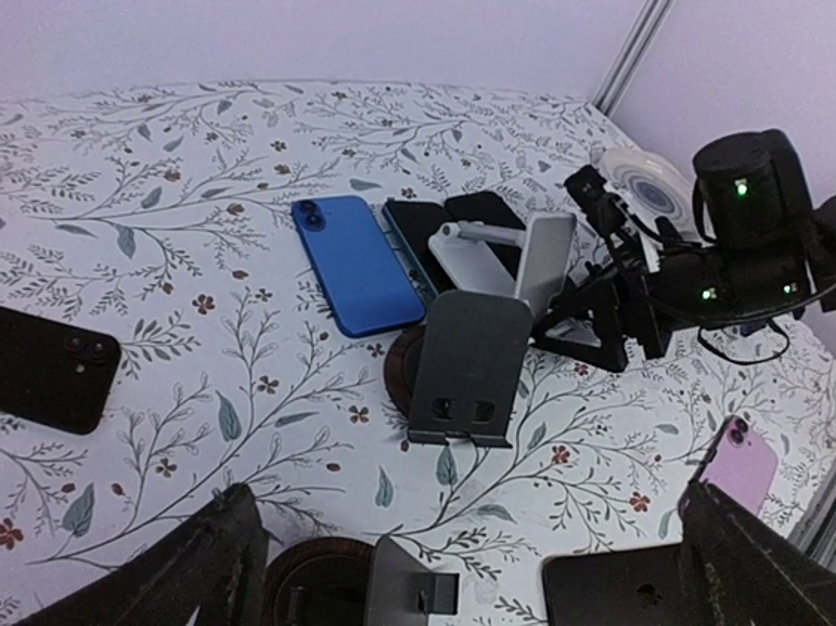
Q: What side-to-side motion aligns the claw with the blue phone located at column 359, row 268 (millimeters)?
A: left by 90 mm
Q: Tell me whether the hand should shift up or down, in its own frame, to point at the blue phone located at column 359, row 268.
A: down
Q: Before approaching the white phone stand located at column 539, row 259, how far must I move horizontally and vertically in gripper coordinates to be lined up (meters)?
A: right by 0.050 m; down by 0.074 m
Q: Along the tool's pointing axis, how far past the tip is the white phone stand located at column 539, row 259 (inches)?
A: approximately 11.1 in
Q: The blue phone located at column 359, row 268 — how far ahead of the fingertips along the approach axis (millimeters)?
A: approximately 294 mm
